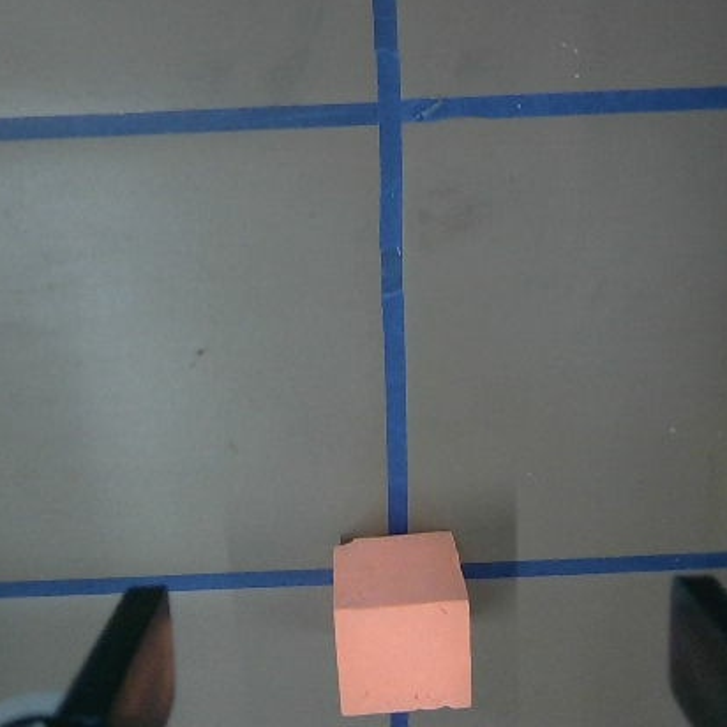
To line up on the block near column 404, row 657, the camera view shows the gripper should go down.
